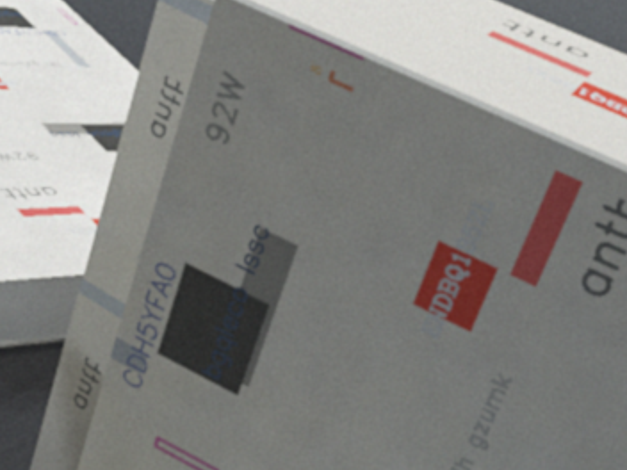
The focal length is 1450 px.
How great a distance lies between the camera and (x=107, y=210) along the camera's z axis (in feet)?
1.239

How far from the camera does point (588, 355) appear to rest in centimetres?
23.4

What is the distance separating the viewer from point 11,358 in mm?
476

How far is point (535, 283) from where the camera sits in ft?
0.767

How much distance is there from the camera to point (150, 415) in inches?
10.68

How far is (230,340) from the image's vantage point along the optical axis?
0.259 meters

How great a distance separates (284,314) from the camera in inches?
9.97
